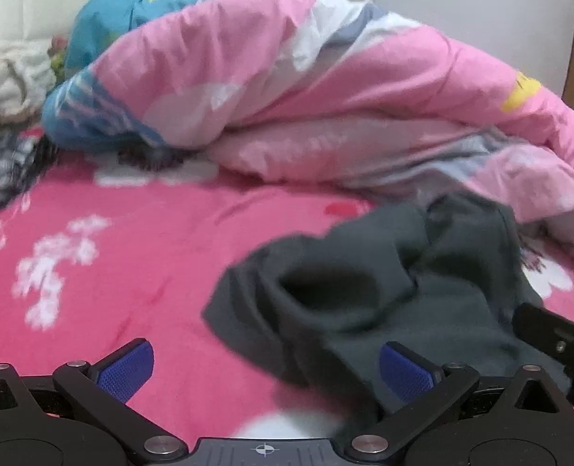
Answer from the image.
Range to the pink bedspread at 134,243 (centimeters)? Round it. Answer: 32cm
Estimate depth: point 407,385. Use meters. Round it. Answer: 0.11m
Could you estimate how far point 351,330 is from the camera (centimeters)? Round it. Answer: 19cm
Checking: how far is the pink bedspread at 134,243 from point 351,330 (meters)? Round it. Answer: 0.23m
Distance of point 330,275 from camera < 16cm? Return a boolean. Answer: false
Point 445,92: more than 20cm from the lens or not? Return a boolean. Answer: true
